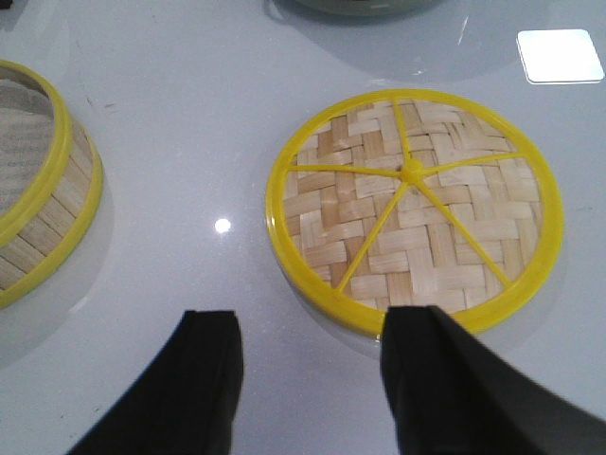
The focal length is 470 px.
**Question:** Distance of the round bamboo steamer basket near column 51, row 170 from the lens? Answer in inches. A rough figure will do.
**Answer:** 13 inches.

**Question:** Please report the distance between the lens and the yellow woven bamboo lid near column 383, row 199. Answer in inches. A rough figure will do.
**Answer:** 13 inches.

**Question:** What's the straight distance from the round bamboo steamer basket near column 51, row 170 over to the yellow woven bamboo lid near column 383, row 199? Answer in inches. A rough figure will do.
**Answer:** 9 inches.

